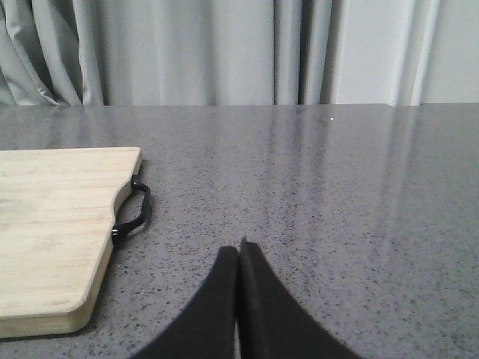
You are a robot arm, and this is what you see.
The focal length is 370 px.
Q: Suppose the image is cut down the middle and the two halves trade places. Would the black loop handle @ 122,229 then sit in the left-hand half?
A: no
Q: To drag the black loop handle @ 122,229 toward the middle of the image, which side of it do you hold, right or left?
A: right
